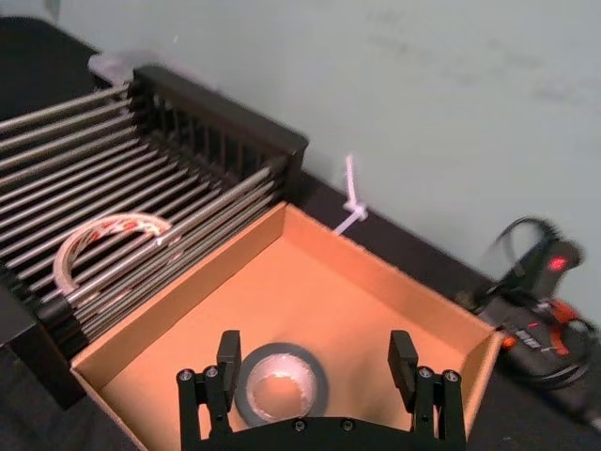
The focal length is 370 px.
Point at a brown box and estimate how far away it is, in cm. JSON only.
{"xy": [288, 281], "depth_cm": 31.6}
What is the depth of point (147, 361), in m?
0.252
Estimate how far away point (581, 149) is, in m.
0.259
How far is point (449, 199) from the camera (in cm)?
34.3
